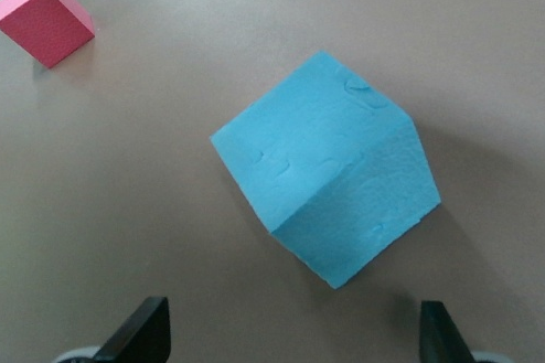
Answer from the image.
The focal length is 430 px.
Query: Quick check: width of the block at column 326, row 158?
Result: About 6.0 centimeters across.
